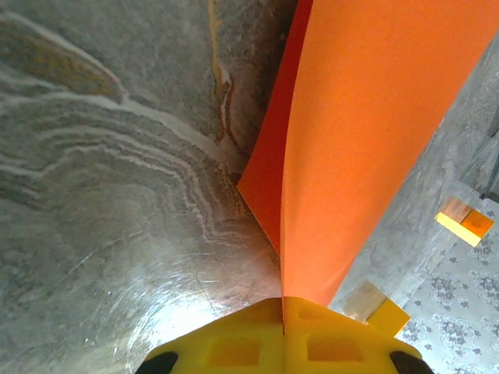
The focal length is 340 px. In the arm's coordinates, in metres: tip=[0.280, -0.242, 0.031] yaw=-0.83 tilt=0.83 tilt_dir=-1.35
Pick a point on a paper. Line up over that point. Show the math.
Paper: pixel (385, 110)
Spot straight below the gripper: (239, 273)
Error right in the image ≈ 0.054 m
Error up in the image ≈ 0.035 m
Image right, in the arm's axes = (cos(yaw), sin(yaw)) = (cos(-0.83), sin(-0.83)) = (0.675, -0.738)
Image up, in the arm's axes = (-sin(yaw), cos(yaw)) = (0.738, 0.675)
Move = error right · image right + error up · image up = 0.054 · (0.675, -0.738) + 0.035 · (0.738, 0.675) = (0.062, -0.016) m
Target = tip + move = (0.280, -0.242) + (0.062, -0.016) = (0.342, -0.258) m
Length of the move = √(0.062² + (-0.016)²) = 0.064 m
Lined up before the move (within 0.02 m)? 0.064 ≥ 0.02, so no
